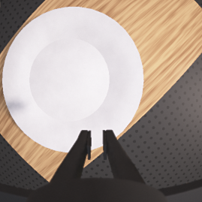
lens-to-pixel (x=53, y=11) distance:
0.205 m
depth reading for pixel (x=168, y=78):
0.229 m
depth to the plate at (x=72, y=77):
0.233 m
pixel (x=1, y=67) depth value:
0.241 m
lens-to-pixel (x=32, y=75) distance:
0.236 m
